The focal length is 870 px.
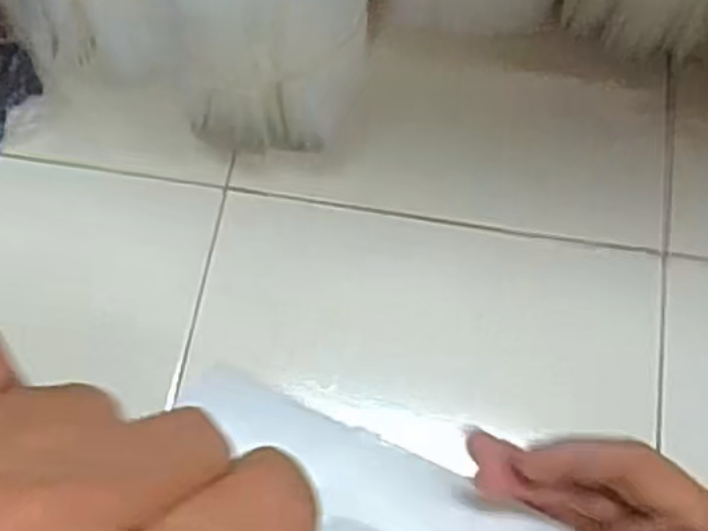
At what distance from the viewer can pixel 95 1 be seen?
562mm

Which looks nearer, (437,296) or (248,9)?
(248,9)

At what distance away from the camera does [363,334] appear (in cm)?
64.6

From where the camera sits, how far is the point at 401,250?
0.642 metres

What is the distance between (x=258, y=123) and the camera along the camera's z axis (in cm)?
58.2

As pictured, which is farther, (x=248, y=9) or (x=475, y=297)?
(x=475, y=297)

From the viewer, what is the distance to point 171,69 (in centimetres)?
59.3

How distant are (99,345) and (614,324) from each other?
0.369 meters

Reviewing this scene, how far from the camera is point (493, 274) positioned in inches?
25.47

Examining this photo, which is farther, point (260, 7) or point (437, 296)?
point (437, 296)

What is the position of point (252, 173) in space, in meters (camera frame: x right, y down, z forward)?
(-0.074, -0.066, 0.626)

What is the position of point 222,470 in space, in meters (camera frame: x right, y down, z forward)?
(-0.025, 0.038, 0.162)

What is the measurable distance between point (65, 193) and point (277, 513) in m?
0.503

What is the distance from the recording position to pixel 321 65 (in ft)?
1.889

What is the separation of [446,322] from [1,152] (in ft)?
1.132

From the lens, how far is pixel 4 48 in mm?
650

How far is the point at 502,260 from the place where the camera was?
645 mm

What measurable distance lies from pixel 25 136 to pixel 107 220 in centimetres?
8.4

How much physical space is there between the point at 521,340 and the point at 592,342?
0.051 meters

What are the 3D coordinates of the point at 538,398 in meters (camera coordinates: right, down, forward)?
(0.135, 0.098, 0.651)

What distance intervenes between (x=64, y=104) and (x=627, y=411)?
465 millimetres
